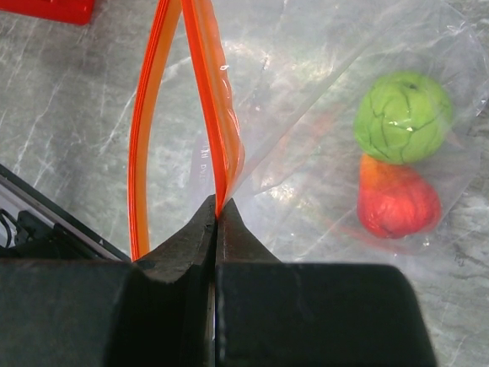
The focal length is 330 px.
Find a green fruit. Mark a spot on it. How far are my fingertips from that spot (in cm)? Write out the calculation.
Where the fingertips would meet: at (219, 204), depth ≈ 14.9 cm
Green fruit: at (404, 116), depth ≈ 23.8 cm
Ahead = object depth − fingertip depth = 23.8 − 14.9 = 8.9 cm
Right of the fingertips ≈ 13.0 cm
Down from the fingertips ≈ -5.2 cm
Straight-line distance = √(ahead² + right² + down²) = √(8.9² + 13.0² + (-5.2)²) = 16.6 cm
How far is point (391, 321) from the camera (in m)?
0.030
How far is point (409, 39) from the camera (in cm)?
28.2
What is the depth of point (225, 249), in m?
0.086
